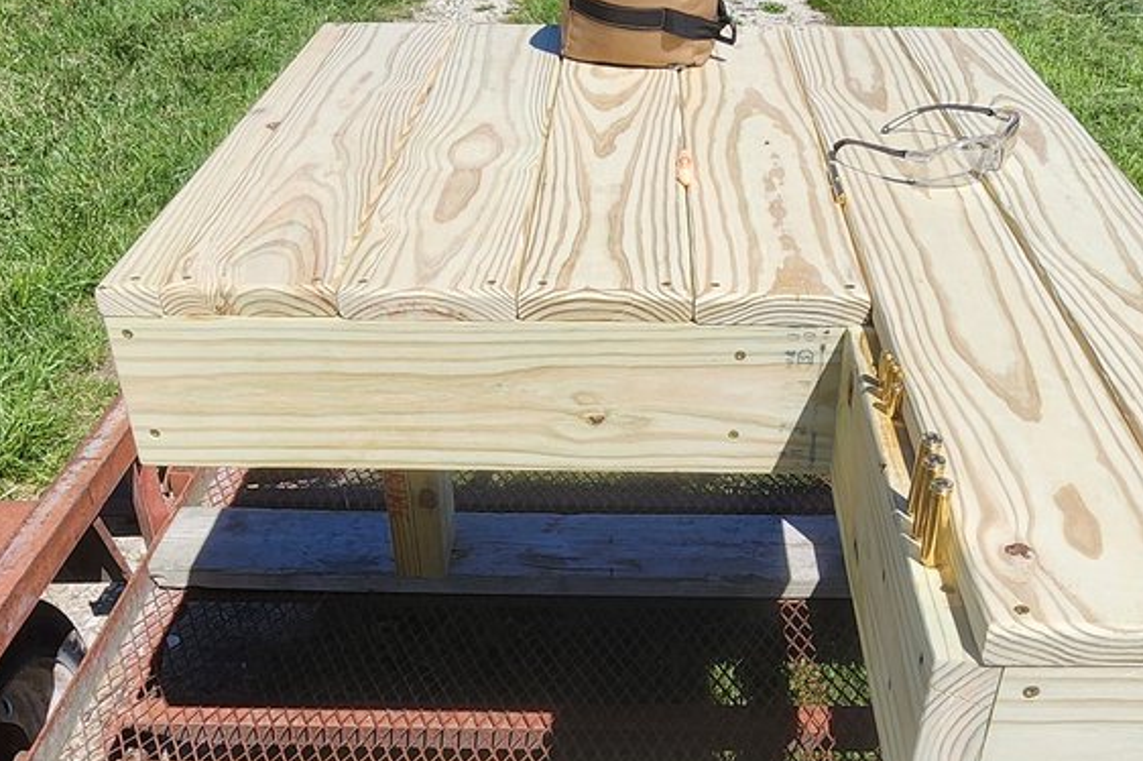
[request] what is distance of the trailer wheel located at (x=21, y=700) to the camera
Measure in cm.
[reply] Close to 146.0 cm.
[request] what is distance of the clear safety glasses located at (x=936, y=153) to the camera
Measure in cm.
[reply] Close to 120.4 cm.
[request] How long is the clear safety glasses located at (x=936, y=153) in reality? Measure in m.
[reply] 0.172 m.
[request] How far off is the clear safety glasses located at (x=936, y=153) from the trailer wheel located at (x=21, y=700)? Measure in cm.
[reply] About 111.3 cm.
